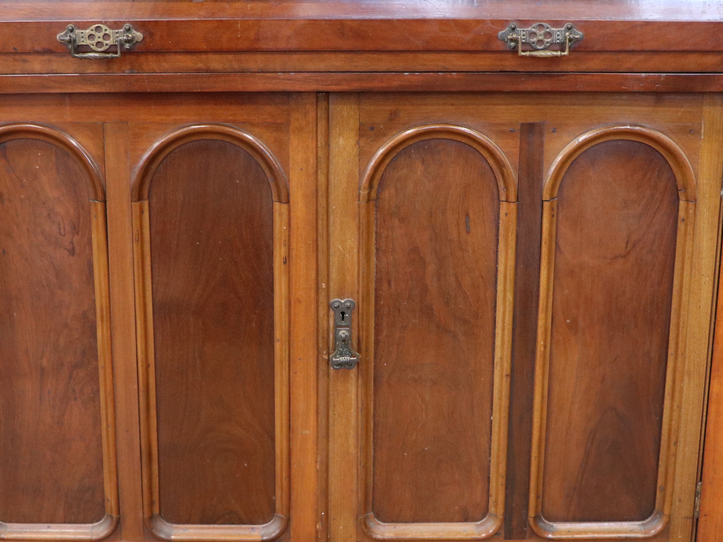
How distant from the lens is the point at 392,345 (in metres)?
1.79

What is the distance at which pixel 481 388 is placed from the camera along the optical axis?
181 centimetres

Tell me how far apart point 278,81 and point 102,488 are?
78 cm

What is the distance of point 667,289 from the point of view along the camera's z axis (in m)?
1.78

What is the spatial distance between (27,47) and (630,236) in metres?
1.01

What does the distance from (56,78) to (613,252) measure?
944 millimetres

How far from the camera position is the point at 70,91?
5.41 ft

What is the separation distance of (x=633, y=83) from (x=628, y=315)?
390mm

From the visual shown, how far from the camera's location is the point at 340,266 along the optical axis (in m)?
1.75

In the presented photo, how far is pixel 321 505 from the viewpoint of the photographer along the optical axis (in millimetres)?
1842

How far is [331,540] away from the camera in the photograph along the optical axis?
1.86 m

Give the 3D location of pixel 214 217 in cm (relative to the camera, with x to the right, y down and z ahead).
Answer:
(-24, -9, 173)

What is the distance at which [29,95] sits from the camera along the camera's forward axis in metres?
1.67

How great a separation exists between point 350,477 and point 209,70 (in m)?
0.73

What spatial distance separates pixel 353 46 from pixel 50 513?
3.18 ft

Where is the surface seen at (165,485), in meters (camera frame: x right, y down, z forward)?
(-0.35, 0.38, 1.84)

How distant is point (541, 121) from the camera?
1.70 m

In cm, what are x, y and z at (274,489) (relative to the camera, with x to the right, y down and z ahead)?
(-15, 39, 185)
